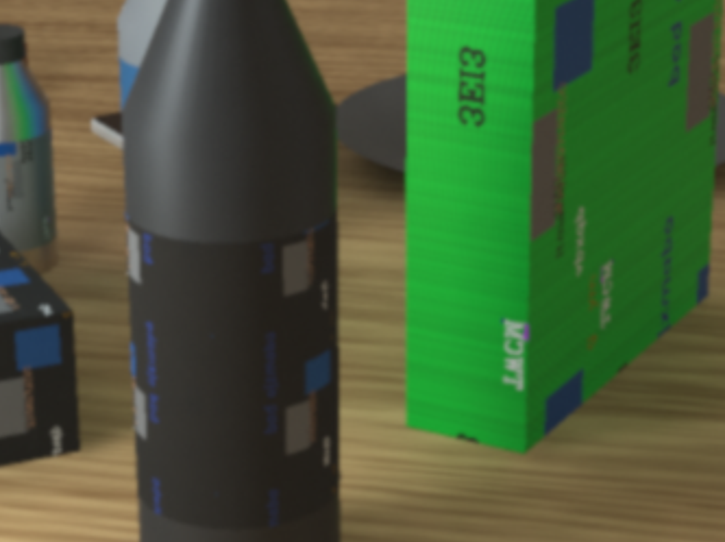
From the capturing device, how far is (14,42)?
117.4cm

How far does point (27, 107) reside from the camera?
1179 mm

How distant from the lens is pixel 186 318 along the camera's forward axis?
0.836 meters

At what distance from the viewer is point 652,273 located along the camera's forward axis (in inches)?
43.51

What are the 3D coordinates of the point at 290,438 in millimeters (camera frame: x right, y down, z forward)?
(-26, 60, 857)

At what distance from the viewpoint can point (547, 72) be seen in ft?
3.160

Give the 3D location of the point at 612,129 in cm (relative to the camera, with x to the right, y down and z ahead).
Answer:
(10.8, -6.1, 103.4)

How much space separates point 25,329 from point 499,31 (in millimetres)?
230

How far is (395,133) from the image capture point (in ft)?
4.574

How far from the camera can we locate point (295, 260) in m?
0.834

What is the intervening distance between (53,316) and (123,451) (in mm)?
69

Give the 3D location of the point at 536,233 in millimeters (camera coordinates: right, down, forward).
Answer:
(71, -15, 982)

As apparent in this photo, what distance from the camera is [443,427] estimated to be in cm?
102.8

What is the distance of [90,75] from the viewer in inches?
60.70
